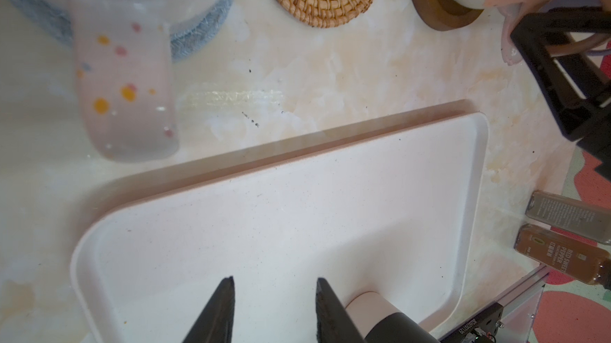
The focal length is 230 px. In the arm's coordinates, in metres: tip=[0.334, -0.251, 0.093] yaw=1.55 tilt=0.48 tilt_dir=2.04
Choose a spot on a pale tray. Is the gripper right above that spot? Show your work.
Pale tray: pixel (271, 204)
Spot straight below the gripper: (229, 207)
Gap right in the image ≈ 0.032 m
Gap up in the image ≈ -0.003 m
Image right, in the arm's axes = (cos(yaw), sin(yaw)) = (cos(1.55), sin(1.55)) = (0.021, 1.000)
Image up, in the arm's axes = (-sin(yaw), cos(yaw)) = (-1.000, 0.021)
Move = gap right · image right + gap up · image up = 0.032 · (0.021, 1.000) + (-0.003) · (-1.000, 0.021) = (0.004, 0.032) m
New position = tip + move = (0.334, -0.251) + (0.004, 0.032) = (0.338, -0.219) m
Distance to move = √(0.004² + 0.032²) = 0.032 m
Lined up (within 0.02 m)? 0.032 ≥ 0.02, so no
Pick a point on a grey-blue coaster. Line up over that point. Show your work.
Grey-blue coaster: pixel (198, 28)
Spot straight below the gripper: (229, 207)
Gap right in the image ≈ -0.013 m
Gap up in the image ≈ 0.104 m
Image right, in the arm's axes = (cos(yaw), sin(yaw)) = (cos(1.55), sin(1.55)) = (0.021, 1.000)
Image up, in the arm's axes = (-sin(yaw), cos(yaw)) = (-1.000, 0.021)
Move = gap right · image right + gap up · image up = -0.013 · (0.021, 1.000) + 0.104 · (-1.000, 0.021) = (-0.104, -0.011) m
New position = tip + move = (0.334, -0.251) + (-0.104, -0.011) = (0.230, -0.262) m
Distance to move = √((-0.104)² + (-0.011)²) = 0.105 m
Already lined up (within 0.02 m)? 0.105 ≥ 0.02, so no
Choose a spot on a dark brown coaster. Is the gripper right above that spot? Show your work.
Dark brown coaster: pixel (429, 6)
Spot straight below the gripper: (229, 207)
Gap right in the image ≈ 0.163 m
Gap up in the image ≈ 0.134 m
Image right, in the arm's axes = (cos(yaw), sin(yaw)) = (cos(1.55), sin(1.55)) = (0.021, 1.000)
Image up, in the arm's axes = (-sin(yaw), cos(yaw)) = (-1.000, 0.021)
Move = gap right · image right + gap up · image up = 0.163 · (0.021, 1.000) + 0.134 · (-1.000, 0.021) = (-0.131, 0.166) m
New position = tip + move = (0.334, -0.251) + (-0.131, 0.166) = (0.203, -0.085) m
Distance to move = √((-0.131)² + 0.166²) = 0.211 m
Lined up (within 0.02 m)? 0.211 ≥ 0.02, so no
